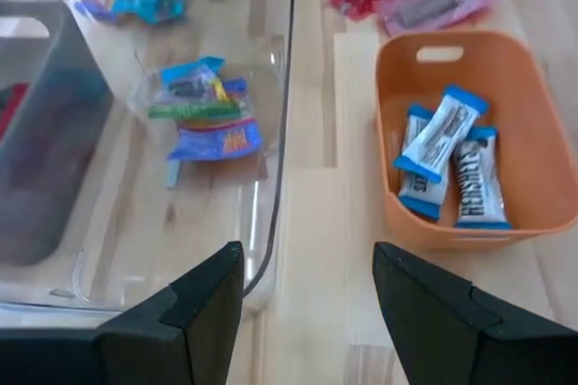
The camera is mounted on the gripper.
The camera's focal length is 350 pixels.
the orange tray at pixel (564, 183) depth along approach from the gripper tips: 9.3 cm
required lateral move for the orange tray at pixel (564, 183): right
